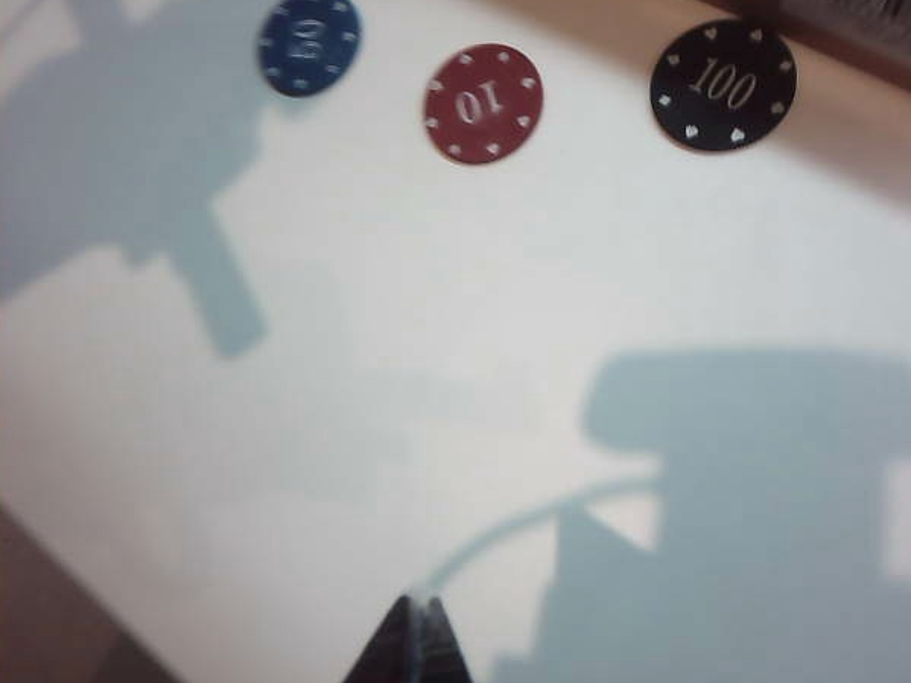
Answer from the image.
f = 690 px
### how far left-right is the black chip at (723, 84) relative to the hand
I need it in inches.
2.9 inches right

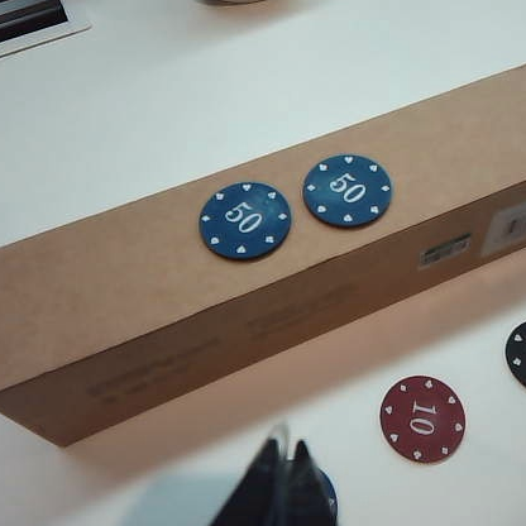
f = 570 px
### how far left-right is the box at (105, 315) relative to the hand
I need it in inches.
3.2 inches left

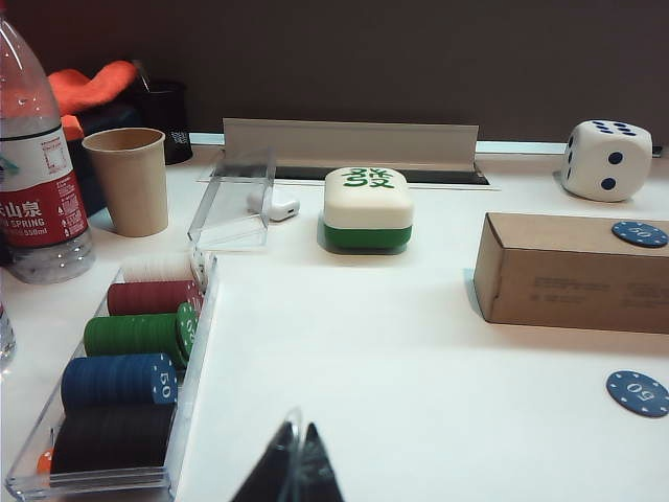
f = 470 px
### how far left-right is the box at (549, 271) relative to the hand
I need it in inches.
6.2 inches right

